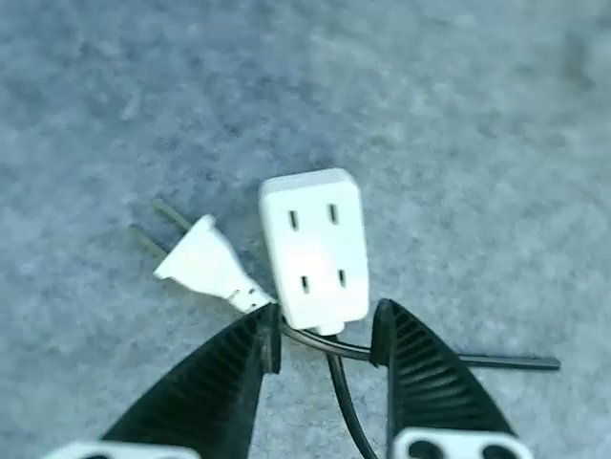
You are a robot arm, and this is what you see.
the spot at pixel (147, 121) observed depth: 13 centimeters
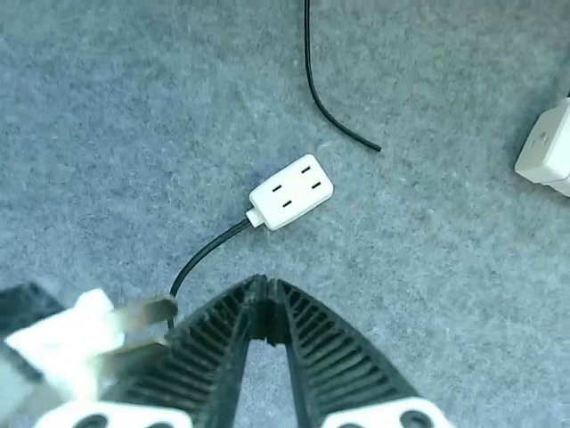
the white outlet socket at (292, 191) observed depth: 25 centimeters
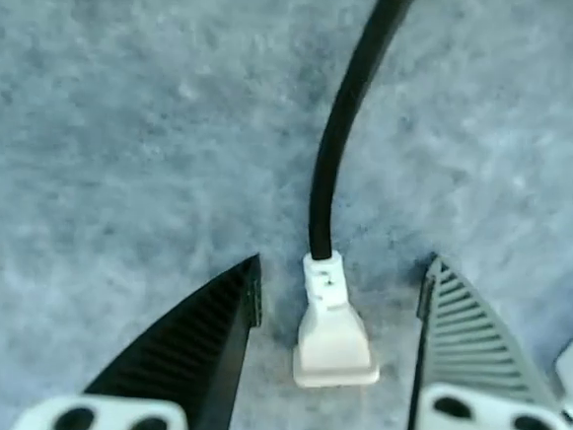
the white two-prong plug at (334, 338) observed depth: 12 centimeters
